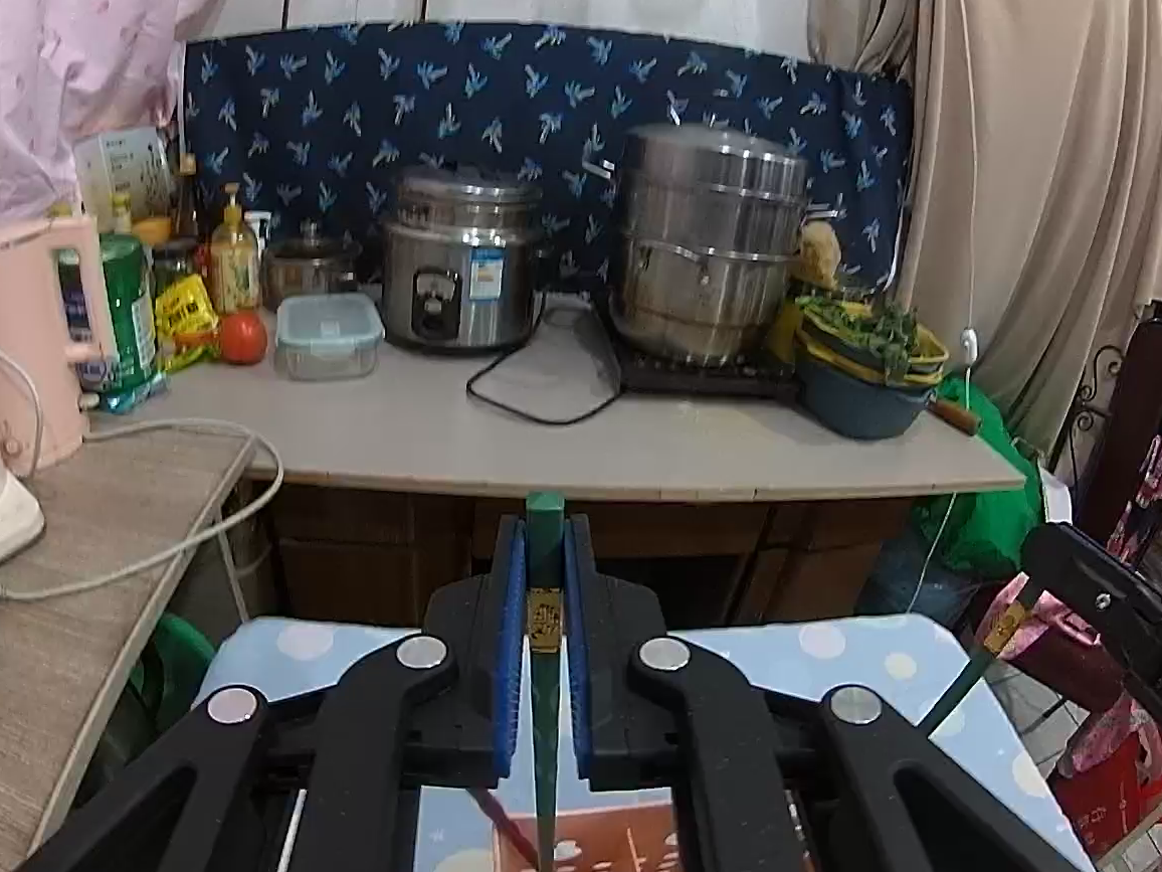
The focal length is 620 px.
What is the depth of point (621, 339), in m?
0.913
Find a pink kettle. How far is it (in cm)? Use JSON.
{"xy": [39, 332], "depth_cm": 46.3}
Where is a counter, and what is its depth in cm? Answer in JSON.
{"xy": [642, 433], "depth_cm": 75.9}
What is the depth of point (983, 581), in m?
0.872
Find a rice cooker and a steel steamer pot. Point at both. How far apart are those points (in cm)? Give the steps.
Rice cooker: pixel (463, 271), depth ~ 84.7 cm
Steel steamer pot: pixel (708, 257), depth ~ 77.6 cm
Gap across the image ~ 32.5 cm
Depth gap = 84.7 - 77.6 = 7.1 cm
Straight-line distance = sqrt(gap across the image**2 + depth gap**2) = sqrt(32.5**2 + 7.1**2) = 33.3 cm
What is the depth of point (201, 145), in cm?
101.3
